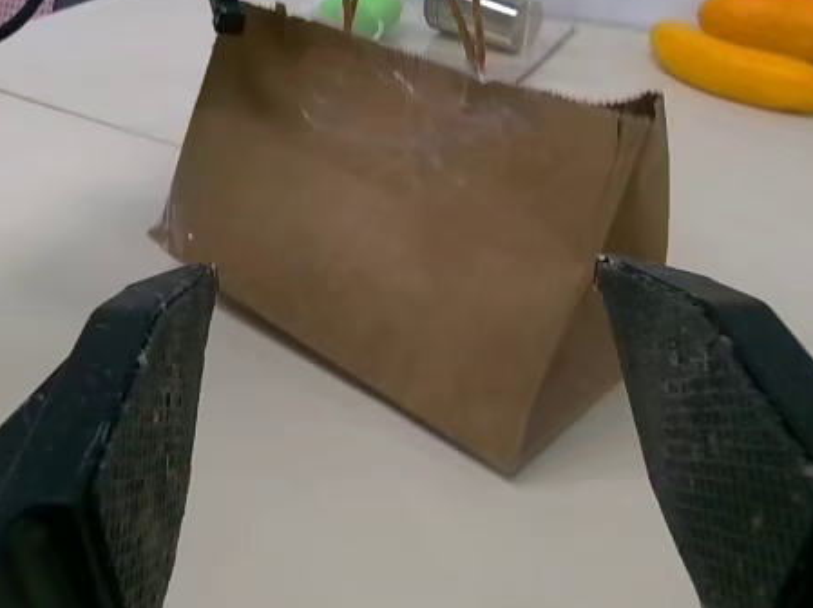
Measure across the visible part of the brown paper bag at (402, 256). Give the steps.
True size ≈ 13.1 cm
Endpoints: (359, 385), (466, 73)
Size in the image = √((466 - 359)² + (385 - 73)²) = 330 px
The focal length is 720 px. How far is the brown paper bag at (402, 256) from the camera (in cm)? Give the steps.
Distance = focal length × true size / size in the image = 720 × 13.1 / 330 = 28.6 cm
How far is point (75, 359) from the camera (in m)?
0.07
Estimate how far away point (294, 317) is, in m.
0.31
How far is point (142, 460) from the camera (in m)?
0.07
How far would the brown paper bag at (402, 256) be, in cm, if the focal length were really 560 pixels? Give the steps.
Distance = focal length × true size / size in the image = 560 × 13.1 / 330 = 22.2 cm
